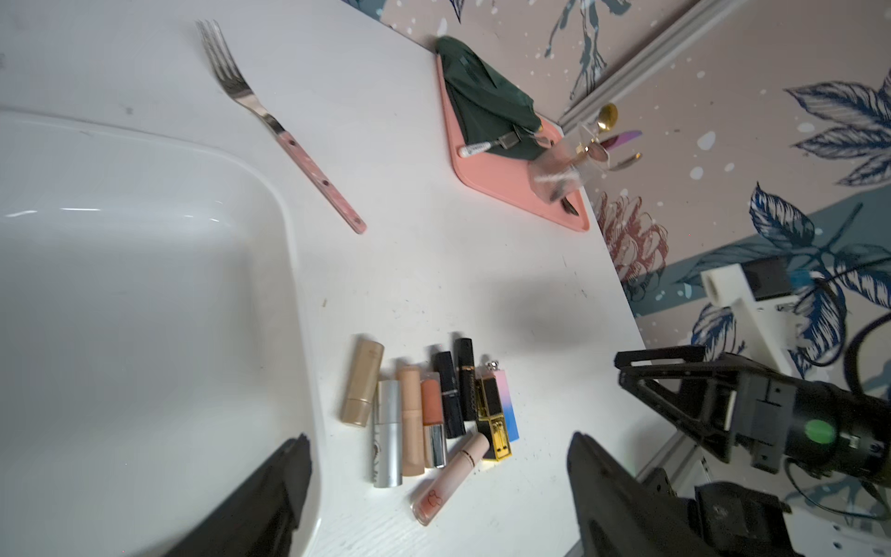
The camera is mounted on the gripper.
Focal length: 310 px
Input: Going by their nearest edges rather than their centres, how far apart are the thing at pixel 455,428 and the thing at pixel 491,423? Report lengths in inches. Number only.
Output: 1.0
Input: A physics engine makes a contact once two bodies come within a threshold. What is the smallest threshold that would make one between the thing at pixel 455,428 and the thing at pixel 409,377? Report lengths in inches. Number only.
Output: 1.1
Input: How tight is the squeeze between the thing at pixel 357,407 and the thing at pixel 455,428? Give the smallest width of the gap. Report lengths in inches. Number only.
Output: 2.4
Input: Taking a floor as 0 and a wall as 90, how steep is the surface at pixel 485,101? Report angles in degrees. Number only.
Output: 11
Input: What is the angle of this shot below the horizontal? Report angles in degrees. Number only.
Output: 45
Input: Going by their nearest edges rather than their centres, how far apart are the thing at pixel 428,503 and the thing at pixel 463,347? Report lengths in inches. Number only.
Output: 0.5
